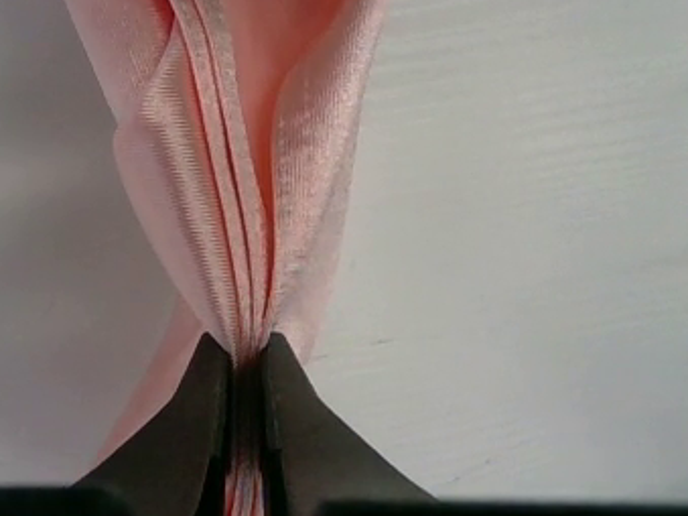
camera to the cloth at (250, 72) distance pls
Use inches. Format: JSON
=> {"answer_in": 5.3}
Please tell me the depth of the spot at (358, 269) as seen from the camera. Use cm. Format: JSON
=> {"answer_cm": 24.3}
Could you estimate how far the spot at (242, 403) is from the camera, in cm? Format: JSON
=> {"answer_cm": 12.4}
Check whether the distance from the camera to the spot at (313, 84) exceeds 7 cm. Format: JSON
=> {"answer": true}
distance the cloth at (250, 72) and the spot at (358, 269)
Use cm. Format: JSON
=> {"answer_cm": 11.6}
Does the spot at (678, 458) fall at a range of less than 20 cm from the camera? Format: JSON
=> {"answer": false}
